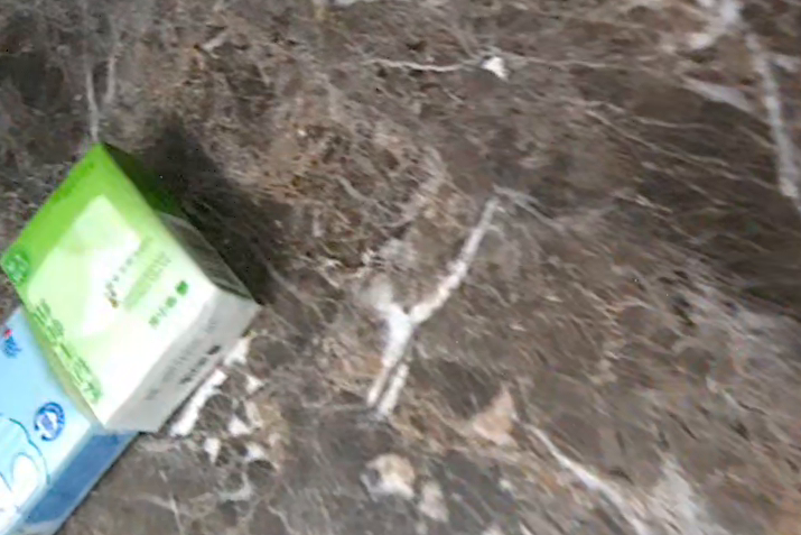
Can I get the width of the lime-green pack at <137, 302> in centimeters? 7.4
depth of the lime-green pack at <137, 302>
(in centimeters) 22.9
